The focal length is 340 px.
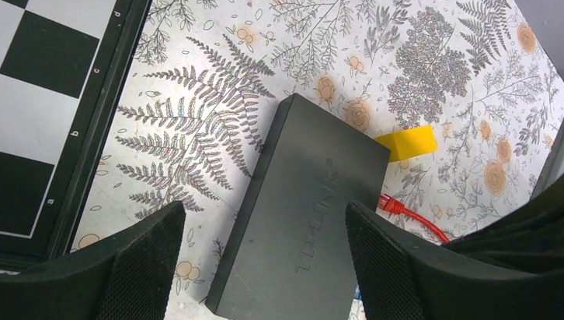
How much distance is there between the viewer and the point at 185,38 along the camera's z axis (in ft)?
0.78

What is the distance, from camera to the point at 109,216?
20.0cm

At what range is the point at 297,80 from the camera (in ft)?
0.91

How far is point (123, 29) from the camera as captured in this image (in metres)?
0.18

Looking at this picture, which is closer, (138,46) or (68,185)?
(68,185)

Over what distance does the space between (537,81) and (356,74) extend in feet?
1.03

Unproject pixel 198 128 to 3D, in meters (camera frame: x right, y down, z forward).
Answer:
(-0.059, -0.022, 0.234)

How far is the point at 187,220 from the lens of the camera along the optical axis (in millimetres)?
222

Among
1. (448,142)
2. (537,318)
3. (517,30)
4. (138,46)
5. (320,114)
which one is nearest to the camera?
(537,318)

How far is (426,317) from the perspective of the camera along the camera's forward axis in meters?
0.07

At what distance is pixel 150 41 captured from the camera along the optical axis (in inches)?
8.90

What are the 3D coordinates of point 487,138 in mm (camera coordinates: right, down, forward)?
(236, -25, 389)

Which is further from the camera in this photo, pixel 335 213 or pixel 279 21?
pixel 279 21

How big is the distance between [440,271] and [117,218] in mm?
188

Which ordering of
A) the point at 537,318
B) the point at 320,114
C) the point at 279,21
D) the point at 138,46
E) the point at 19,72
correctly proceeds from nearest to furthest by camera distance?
the point at 537,318 → the point at 19,72 → the point at 138,46 → the point at 320,114 → the point at 279,21

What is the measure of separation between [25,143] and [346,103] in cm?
23.4

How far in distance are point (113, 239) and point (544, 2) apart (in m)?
0.63

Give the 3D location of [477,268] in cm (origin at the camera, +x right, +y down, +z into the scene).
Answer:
(4.3, 2.4, 7.5)

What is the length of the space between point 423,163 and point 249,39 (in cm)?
20.5

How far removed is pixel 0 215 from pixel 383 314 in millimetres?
168

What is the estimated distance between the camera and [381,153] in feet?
0.90

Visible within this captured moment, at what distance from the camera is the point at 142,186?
0.21 metres

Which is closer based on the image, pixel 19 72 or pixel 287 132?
pixel 19 72
